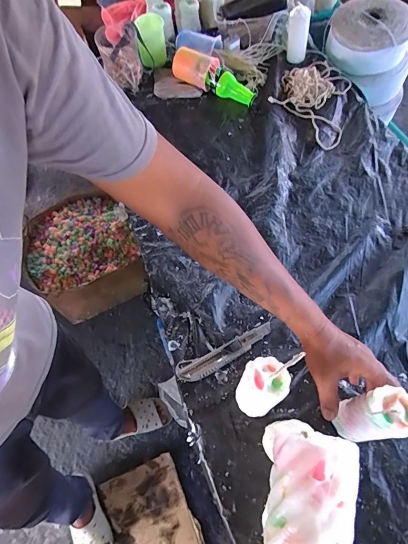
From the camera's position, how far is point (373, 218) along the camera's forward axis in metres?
0.639

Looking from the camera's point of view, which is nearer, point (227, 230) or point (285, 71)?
point (227, 230)

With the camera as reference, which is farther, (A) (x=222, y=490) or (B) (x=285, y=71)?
(B) (x=285, y=71)

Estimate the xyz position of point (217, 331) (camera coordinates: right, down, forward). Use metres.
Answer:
(0.022, 0.096, 0.548)

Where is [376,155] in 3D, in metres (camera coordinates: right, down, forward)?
(0.357, -0.240, 0.704)

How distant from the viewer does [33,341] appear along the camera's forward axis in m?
0.533

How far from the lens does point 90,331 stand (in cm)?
130.8

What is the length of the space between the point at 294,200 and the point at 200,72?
387 millimetres

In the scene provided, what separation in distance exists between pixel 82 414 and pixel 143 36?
0.986 metres

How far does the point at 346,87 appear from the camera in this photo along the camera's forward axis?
787mm

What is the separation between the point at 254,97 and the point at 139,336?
89.0 cm

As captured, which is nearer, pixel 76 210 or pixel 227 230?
pixel 227 230

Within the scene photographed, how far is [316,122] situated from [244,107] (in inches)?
6.64

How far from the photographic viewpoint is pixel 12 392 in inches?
19.53

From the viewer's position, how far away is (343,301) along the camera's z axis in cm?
57.0

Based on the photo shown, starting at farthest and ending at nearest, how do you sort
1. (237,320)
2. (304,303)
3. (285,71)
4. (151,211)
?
(285,71)
(237,320)
(304,303)
(151,211)

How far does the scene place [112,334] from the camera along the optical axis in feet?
4.264

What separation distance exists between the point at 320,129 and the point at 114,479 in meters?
1.162

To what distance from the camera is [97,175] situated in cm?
29.9

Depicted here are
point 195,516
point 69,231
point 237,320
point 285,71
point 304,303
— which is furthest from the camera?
point 69,231

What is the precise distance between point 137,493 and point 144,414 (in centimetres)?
22.6

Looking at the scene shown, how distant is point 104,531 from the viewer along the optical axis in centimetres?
99.5

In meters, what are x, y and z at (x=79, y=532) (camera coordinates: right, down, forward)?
(-0.361, 0.753, 0.983)
